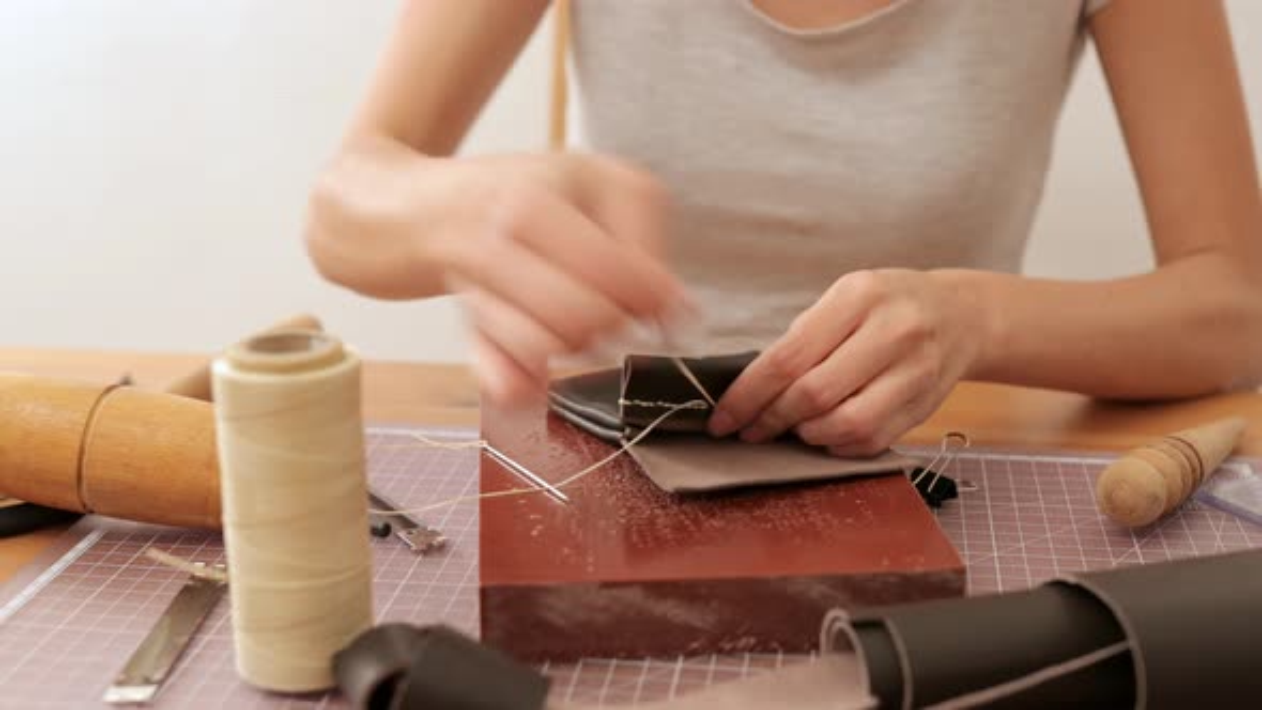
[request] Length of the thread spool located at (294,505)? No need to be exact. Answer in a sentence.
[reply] Tip to tip, the thread spool located at (294,505) measures about 14 cm.
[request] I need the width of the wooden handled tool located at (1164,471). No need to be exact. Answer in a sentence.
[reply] From the image, the width of the wooden handled tool located at (1164,471) is estimated at 3 cm.
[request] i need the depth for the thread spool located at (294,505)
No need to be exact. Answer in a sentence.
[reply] In this image, the depth of the thread spool located at (294,505) is roughly 76 cm.
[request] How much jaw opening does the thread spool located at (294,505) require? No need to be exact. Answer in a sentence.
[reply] The width across the thread spool located at (294,505) works out to 6 cm.
